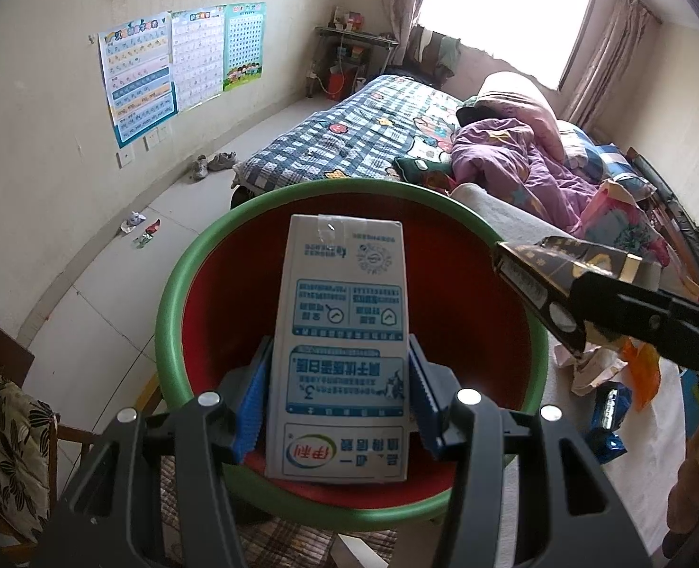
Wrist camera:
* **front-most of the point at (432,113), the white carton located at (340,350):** white carton located at (340,350)
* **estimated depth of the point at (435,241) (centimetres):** 24.1
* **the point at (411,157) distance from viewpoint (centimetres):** 102.2
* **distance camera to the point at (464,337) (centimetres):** 23.5
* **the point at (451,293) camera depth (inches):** 9.7
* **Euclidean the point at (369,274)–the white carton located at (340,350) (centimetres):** 3.2
